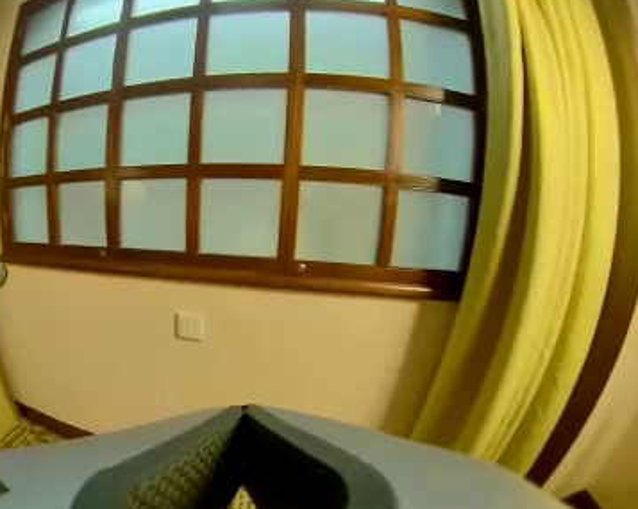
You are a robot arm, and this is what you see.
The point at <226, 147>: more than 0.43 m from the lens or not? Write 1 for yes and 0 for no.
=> 1
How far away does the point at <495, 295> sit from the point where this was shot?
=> Roughly 0.667 m.
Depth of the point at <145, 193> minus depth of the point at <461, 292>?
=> Roughly -0.138 m.
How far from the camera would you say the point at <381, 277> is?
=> Roughly 0.790 m.
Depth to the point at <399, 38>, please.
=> Roughly 0.676 m.
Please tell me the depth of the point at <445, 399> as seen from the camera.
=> Roughly 0.740 m.
